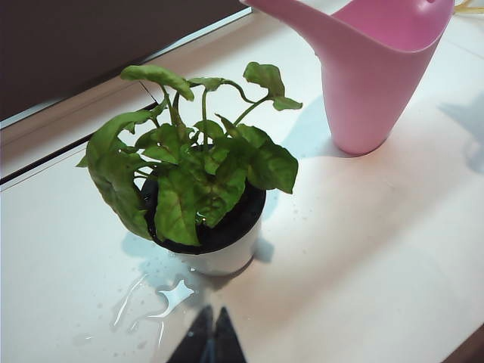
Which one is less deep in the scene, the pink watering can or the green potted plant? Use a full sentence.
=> Depth-wise, of the pink watering can and the green potted plant, the nearer is the green potted plant.
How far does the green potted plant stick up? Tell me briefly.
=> The green potted plant rises 0.270 m from the table.
